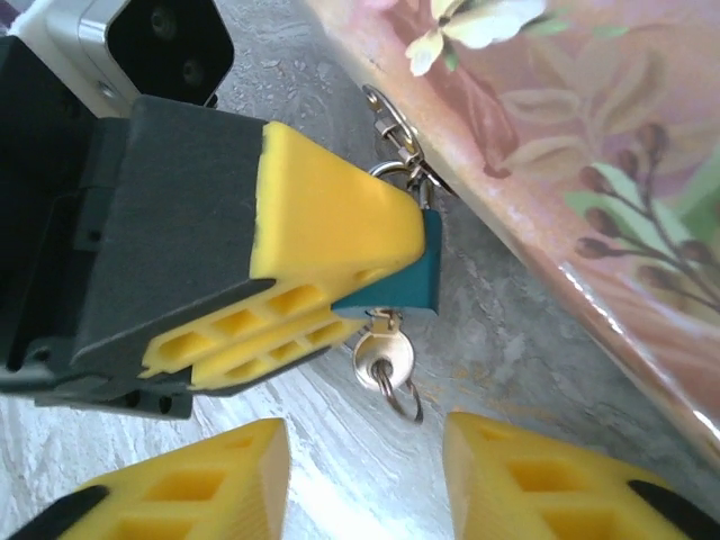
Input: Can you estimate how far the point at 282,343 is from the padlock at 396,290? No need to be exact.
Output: My estimate is 0.03 m.
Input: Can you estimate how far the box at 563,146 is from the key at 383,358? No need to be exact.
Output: My estimate is 0.06 m.
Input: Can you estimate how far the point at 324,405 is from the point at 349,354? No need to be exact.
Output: My estimate is 0.02 m.
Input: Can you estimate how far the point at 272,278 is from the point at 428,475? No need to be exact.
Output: My estimate is 0.10 m.
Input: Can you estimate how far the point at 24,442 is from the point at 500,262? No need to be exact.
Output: My estimate is 0.31 m.
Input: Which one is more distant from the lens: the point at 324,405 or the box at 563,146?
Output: That's the point at 324,405.
